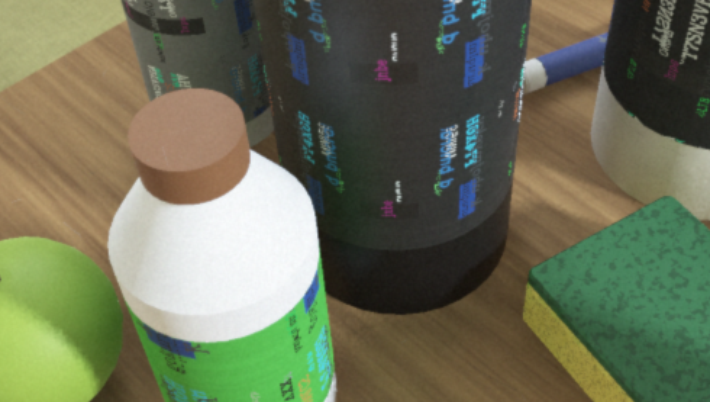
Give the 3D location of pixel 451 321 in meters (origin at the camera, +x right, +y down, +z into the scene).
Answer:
(0.036, 0.045, 0.372)

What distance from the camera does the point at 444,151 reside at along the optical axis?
1.017ft

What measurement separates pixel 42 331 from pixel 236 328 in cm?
7.8

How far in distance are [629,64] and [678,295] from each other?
0.292ft

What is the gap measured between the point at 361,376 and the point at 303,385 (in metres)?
0.05

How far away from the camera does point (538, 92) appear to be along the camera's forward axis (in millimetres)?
449

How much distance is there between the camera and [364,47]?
0.903 feet

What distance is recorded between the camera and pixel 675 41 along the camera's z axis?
13.43 inches

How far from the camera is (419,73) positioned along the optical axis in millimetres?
282

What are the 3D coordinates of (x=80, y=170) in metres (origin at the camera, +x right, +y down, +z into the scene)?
(-0.120, -0.013, 0.432)

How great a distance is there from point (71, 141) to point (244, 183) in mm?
207

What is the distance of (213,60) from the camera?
0.39 m

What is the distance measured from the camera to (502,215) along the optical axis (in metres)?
0.36

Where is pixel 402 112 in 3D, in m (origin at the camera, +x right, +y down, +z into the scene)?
(0.014, -0.026, 0.293)

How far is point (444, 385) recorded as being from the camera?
35.4 centimetres

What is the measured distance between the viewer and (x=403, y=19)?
26.7 cm
